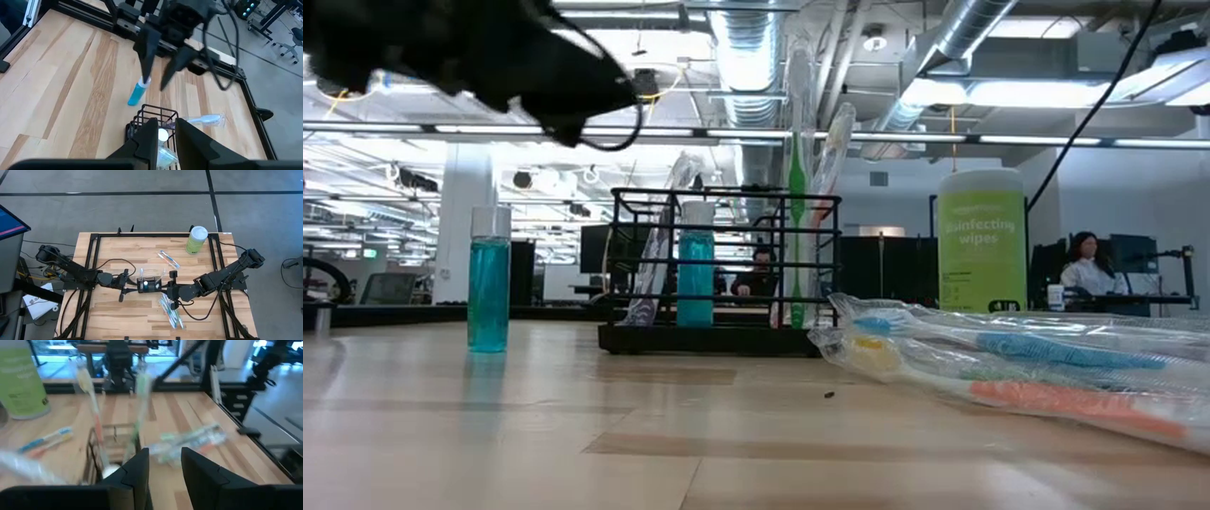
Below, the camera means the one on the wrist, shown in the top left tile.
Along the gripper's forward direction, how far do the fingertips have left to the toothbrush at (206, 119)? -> Approximately 15.6cm.
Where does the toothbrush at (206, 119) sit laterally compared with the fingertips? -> From here, 8.2cm to the right.
